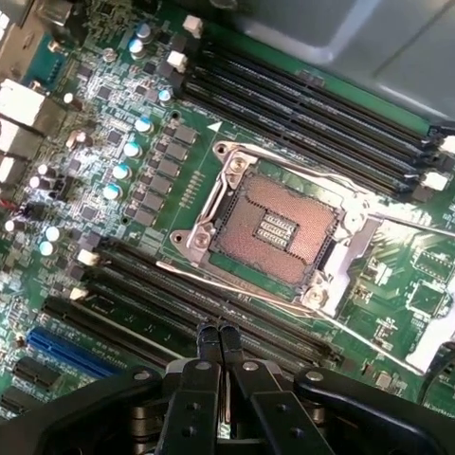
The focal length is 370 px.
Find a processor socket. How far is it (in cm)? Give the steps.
Position in the image: (272, 227)
Edges: (224, 206), (323, 251)
Apparent size = sqrt((323 - 224)^2 + (251 - 206)^2) = 109 px
Actual size: about 6.0 cm
Distance = focal length * actual size / apparent size = 370 * 6.0 / 109 = 20.4 cm
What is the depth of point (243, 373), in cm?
10.9
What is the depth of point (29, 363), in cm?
21.9
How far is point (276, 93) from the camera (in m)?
0.206
